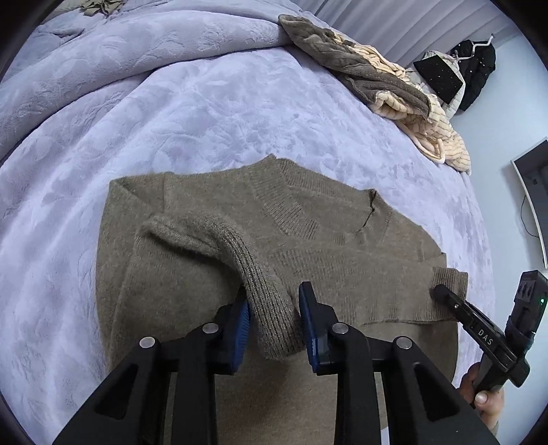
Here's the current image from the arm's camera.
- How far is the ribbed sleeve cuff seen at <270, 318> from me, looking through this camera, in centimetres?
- Close to 10.0 cm.
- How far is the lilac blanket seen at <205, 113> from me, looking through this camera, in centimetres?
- Close to 18.7 cm.
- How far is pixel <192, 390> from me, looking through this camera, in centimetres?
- Close to 4.6 cm.
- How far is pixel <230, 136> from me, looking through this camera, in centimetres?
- Close to 19.2 cm.
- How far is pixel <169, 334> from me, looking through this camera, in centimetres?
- Close to 10.6 cm.
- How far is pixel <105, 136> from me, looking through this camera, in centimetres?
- Close to 13.8 cm.
